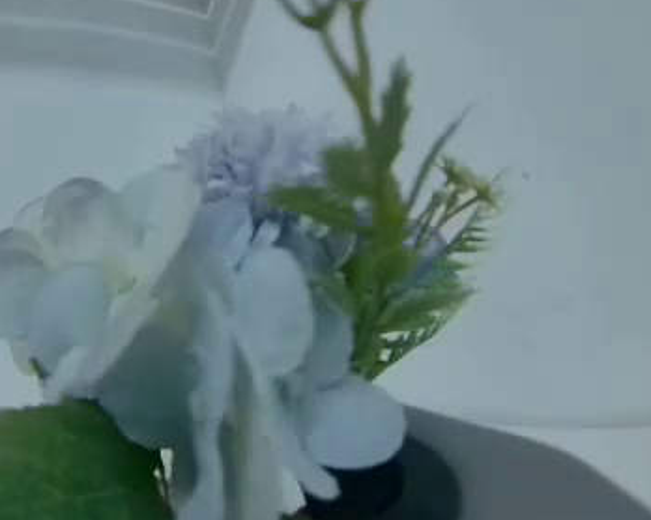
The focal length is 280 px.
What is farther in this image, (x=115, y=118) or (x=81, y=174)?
(x=115, y=118)

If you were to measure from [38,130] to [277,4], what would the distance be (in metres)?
0.62

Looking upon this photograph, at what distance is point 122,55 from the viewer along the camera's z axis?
1.614 ft

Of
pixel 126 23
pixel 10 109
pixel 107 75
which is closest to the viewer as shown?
pixel 10 109

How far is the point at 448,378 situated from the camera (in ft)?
1.46

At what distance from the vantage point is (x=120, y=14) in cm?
49.3

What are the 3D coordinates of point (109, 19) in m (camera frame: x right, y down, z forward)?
(-0.522, -0.674, 0.466)

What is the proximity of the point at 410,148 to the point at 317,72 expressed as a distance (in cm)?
25.9

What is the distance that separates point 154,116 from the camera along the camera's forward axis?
0.55 metres

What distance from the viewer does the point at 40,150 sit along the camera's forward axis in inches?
13.21

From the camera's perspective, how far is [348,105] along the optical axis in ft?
1.62

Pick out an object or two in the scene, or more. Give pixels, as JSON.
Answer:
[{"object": "blooms", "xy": [225, 302]}]

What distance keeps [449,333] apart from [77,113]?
0.82 meters

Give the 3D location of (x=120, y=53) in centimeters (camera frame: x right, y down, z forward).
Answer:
(-47.7, -54.5, 48.9)

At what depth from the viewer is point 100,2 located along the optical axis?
445 millimetres

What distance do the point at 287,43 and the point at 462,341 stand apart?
67.5 centimetres

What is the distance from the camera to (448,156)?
16.32 inches

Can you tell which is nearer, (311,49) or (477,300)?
(477,300)
